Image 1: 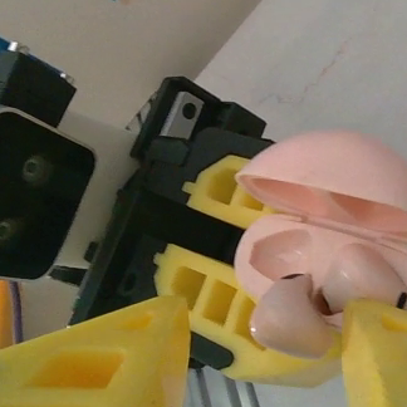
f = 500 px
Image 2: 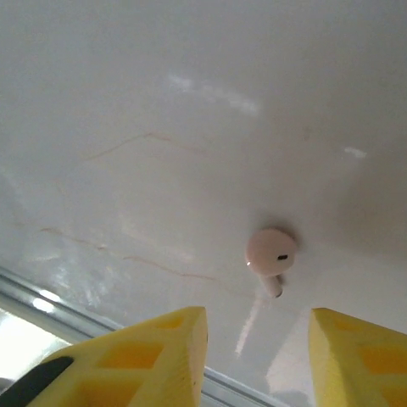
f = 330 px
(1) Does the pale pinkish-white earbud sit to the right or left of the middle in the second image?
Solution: right
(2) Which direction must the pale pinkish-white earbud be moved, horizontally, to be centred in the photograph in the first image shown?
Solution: left
